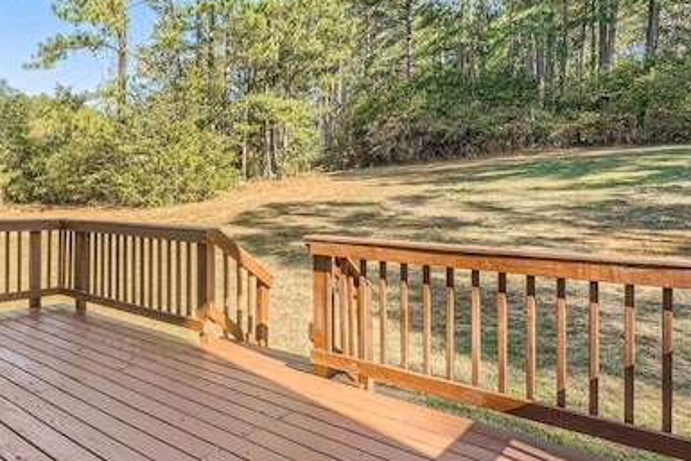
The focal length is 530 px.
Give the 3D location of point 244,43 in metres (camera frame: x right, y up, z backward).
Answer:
(-2.71, 4.99, -13.62)

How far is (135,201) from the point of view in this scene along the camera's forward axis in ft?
38.9

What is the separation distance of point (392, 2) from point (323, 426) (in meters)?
23.5

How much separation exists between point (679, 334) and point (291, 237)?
16.1 feet

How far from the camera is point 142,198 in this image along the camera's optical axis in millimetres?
11837

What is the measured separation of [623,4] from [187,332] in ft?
61.8

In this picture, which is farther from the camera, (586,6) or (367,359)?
(586,6)

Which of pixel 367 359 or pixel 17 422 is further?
pixel 367 359

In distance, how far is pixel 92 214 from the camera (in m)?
11.5

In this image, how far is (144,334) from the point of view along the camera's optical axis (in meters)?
4.08

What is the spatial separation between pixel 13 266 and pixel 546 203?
855 centimetres

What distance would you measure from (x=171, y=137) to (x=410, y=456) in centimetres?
1098

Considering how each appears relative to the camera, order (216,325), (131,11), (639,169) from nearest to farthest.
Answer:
(216,325), (639,169), (131,11)

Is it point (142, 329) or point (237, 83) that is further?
point (237, 83)

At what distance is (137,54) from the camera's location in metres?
12.9

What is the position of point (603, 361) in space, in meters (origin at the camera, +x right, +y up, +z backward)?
(1.85, -0.94, -4.18)

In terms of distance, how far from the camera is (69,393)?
2850mm

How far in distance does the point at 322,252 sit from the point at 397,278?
10.3 ft

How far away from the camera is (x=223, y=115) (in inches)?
559

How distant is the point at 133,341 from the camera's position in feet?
12.8

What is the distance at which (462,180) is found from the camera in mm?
11807

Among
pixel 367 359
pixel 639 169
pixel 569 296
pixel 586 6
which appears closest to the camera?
pixel 367 359

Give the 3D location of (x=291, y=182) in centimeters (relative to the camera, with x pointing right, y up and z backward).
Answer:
(-154, 136, -1447)
